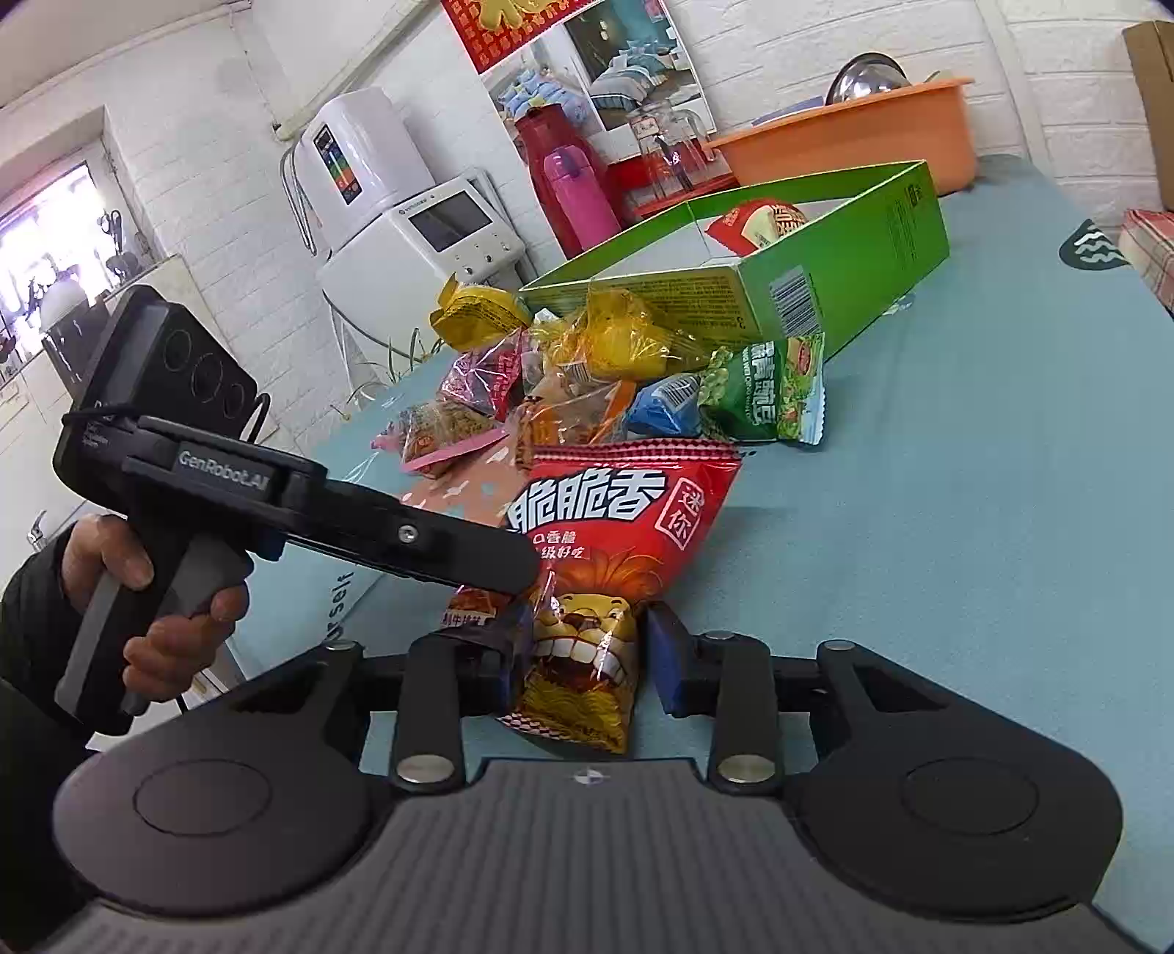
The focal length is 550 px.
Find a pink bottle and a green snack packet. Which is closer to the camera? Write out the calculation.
Pink bottle: pixel (572, 180), depth ≈ 66.5 cm
Green snack packet: pixel (764, 392), depth ≈ 21.1 cm
Comparison: 21.1 < 66.5
Answer: green snack packet
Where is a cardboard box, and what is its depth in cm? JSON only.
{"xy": [874, 236], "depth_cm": 24.7}
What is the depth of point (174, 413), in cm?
17.3
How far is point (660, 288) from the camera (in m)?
0.263
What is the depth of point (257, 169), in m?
1.021
